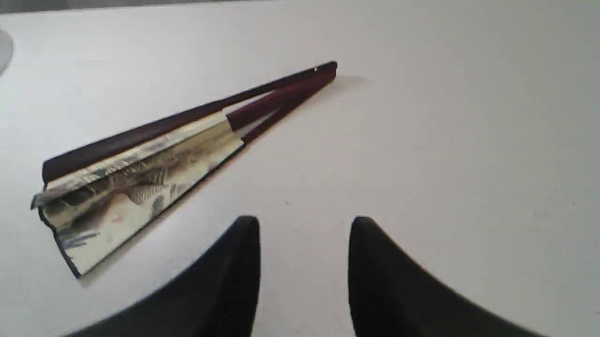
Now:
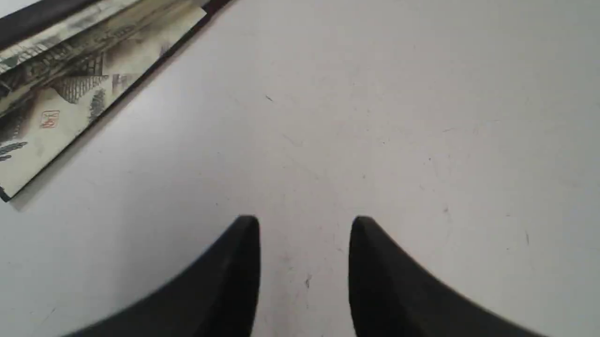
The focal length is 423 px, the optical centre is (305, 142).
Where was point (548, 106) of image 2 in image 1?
[495, 217]
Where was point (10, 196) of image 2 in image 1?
[81, 274]
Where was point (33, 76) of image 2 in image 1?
[114, 183]
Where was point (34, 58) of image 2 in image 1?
[118, 171]
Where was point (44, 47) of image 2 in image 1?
[126, 163]
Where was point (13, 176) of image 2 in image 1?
[87, 257]
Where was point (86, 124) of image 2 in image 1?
[147, 220]
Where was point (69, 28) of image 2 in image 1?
[145, 151]
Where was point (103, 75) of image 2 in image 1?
[164, 184]
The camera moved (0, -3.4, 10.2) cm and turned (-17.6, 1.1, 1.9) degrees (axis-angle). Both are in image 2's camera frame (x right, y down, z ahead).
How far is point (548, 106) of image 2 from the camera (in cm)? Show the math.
Same point in image 1: (495, 217)
Lens distortion: small
Without the rotation = (495, 217) rotated by (17.6, -1.1, -1.9) degrees = (485, 80)
Parallax in x = 485 - 548 = -63 px
Pixels from centre = 485 - 305 = 180 px
Depth = (focal length · move right - pixels from centre · move ahead) / parallax = (423 · 0 - 180 · 10.2) / (-63) = (0 - 1836) / (-63) = -1836 / (-63) = 29.1 cm
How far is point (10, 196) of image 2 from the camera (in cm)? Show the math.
Same point in image 1: (81, 274)
Lens distortion: small
Without the rotation = (81, 274) rotated by (17.6, -1.1, -1.9) degrees = (84, 148)
Parallax in x = 84 - 10 = 74 px
Pixels from centre = 84 - 305 = -221 px
Depth = (focal length · move right - pixels from centre · move ahead) / parallax = (423 · 0 - (-221) · 10.2) / 74 = (0 - (-2254.2)) / 74 = 2254.2 / 74 = 30.5 cm
